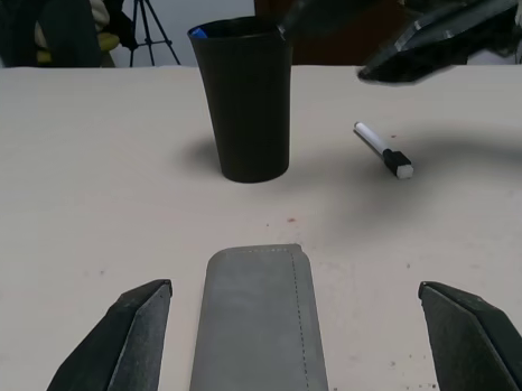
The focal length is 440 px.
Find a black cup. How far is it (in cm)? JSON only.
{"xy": [244, 58], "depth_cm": 30.1}
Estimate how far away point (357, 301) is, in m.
0.243
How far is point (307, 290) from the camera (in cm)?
22.1
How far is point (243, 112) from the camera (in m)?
0.328
